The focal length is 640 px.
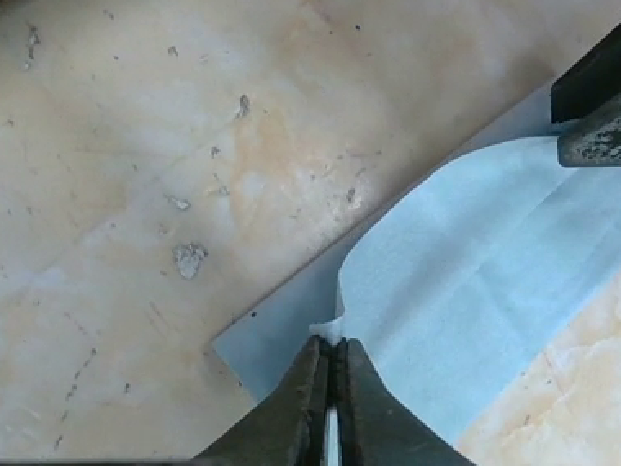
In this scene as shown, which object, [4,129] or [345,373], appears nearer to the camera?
[345,373]

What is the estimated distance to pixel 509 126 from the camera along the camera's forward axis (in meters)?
0.193

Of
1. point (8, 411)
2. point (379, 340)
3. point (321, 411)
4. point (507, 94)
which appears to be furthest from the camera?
point (507, 94)

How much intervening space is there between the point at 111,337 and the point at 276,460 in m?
0.092

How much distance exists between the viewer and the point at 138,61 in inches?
6.62

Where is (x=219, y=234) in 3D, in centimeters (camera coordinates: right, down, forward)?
(-2.4, 0.1, 16.9)

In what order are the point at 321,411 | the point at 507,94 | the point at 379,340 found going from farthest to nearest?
the point at 507,94, the point at 379,340, the point at 321,411

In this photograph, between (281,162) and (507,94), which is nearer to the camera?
(281,162)

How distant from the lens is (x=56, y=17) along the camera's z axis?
164 mm

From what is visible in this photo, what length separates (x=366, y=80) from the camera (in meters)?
0.185

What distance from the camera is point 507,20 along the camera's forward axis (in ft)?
0.654

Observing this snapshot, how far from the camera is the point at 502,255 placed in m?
0.187

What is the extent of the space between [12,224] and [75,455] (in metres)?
0.058

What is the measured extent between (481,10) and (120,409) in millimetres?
155

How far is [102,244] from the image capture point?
0.161m

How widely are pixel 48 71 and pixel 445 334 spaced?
126 millimetres

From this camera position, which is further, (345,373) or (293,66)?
(293,66)

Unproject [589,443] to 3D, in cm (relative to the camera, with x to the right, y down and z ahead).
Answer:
(8.7, 6.6, 19.2)

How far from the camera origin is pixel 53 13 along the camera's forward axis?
16.4 cm

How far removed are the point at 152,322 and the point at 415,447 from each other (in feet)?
0.315

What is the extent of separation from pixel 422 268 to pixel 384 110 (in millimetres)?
47

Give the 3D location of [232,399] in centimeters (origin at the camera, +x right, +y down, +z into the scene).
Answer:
(-2.0, 4.4, 16.5)

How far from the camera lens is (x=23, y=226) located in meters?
0.157
